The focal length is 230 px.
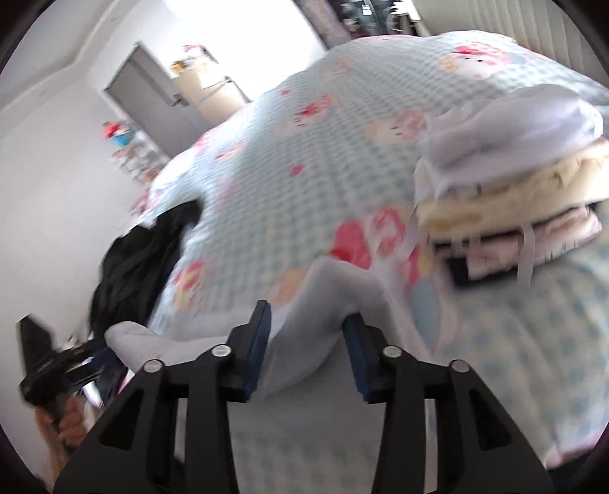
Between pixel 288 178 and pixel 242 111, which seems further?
pixel 242 111

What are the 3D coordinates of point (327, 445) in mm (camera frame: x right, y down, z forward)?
(21, 170, 149)

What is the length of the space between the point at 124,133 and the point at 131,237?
2809 millimetres

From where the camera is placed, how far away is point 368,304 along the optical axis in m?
0.11

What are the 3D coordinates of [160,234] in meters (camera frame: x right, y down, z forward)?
(-0.391, -0.040, 0.554)

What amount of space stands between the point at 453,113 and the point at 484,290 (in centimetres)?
16.5

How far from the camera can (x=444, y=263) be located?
7.58 inches

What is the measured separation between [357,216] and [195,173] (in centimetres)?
82.2

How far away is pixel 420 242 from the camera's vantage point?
22.1 cm

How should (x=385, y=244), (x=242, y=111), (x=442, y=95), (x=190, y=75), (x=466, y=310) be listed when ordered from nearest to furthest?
(x=466, y=310) < (x=385, y=244) < (x=442, y=95) < (x=242, y=111) < (x=190, y=75)

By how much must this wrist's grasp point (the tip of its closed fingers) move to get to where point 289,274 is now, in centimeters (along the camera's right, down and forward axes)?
(-2.0, -0.4, 17.2)

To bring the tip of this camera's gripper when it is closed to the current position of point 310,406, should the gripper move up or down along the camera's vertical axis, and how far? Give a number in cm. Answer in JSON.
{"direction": "down", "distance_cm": 10.6}

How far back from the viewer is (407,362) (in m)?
0.07

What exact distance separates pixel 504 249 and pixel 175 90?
10.161 feet

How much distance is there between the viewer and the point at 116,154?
1978mm

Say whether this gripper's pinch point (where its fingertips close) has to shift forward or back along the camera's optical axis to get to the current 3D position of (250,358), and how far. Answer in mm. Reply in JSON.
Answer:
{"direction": "back", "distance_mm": 53}

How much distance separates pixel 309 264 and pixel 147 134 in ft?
11.06

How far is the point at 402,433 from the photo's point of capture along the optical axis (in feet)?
0.14

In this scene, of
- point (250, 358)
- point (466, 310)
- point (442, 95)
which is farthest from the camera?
point (442, 95)

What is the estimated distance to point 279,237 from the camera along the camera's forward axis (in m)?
0.35

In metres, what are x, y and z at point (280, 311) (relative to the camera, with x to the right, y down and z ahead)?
(-0.028, 0.074, 0.272)

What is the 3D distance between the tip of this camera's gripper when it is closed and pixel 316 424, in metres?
0.12

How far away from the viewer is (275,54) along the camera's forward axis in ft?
4.53

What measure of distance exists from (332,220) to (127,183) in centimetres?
286.2

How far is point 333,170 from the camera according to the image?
38.5 centimetres

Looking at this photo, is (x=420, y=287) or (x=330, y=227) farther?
(x=330, y=227)

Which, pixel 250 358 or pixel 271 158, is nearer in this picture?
pixel 250 358
